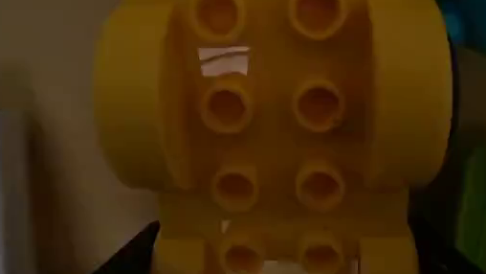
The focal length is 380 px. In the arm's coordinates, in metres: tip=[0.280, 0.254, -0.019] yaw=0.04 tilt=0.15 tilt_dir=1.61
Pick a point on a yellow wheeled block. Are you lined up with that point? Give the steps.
Yellow wheeled block: at (274, 96)
Spot straight below the gripper: (287, 240)
Gap right in the image ≈ -0.002 m
Gap up in the image ≈ 0.044 m
Image right, in the arm's axes = (cos(yaw), sin(yaw)) = (cos(0.04), sin(0.04)) = (0.999, 0.040)
Image up, in the arm's axes = (-sin(yaw), cos(yaw)) = (-0.040, 0.999)
Move = gap right × image right + gap up × image up = -0.002 × (0.999, 0.040) + 0.044 × (-0.040, 0.999) = (-0.004, 0.044) m
Goal = tip + move = (0.280, 0.254) + (-0.004, 0.044) = (0.276, 0.298) m
Length of the move = √((-0.004)² + 0.044²) = 0.044 m
Lined up (within 0.02 m)? 0.044 ≥ 0.02, so no
